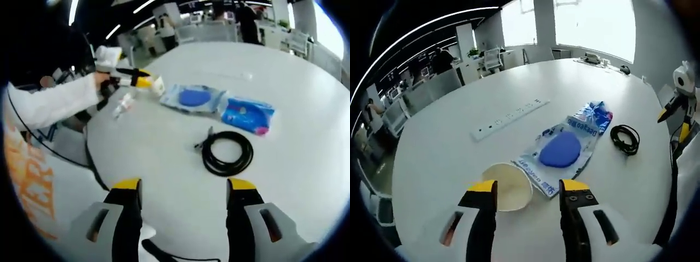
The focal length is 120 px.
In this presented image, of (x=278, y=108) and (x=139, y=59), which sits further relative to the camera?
(x=139, y=59)

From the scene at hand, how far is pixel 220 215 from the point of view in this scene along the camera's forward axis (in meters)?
0.161

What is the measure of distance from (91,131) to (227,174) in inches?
25.28

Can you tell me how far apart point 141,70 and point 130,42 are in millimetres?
5086

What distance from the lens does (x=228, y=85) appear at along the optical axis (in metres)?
0.365

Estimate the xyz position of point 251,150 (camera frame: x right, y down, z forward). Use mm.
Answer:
(147, 48, 210)

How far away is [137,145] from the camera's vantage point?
12.72 inches

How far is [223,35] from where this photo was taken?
75.1 cm

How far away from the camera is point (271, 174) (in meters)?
0.172

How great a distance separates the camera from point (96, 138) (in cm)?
42.5

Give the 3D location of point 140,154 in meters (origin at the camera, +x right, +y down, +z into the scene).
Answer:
(-0.112, 0.073, 0.301)

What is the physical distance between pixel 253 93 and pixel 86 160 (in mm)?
701

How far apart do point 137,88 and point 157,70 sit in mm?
187

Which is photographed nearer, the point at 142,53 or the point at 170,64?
the point at 170,64

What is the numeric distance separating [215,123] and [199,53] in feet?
1.961

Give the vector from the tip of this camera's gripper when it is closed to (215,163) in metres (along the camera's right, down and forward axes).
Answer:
(0.058, 0.017, 0.092)

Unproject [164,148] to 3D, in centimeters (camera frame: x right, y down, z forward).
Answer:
(-4.4, 5.2, 29.1)

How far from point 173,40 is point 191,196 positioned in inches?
153.05

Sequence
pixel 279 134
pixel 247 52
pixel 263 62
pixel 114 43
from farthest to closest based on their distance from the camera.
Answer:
pixel 114 43
pixel 247 52
pixel 263 62
pixel 279 134

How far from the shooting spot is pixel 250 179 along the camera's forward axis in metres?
0.184

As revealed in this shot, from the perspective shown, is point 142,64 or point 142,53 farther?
point 142,53

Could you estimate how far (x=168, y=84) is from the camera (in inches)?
18.92

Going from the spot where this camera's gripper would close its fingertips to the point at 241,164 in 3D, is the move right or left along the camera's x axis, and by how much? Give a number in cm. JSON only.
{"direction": "right", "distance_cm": 10.7}

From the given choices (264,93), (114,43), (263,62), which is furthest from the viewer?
(114,43)

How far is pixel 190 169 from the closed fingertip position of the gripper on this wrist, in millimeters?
116

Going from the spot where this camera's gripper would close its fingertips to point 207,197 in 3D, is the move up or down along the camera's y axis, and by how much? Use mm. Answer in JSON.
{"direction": "down", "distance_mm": 80}

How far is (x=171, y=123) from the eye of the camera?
13.10 inches
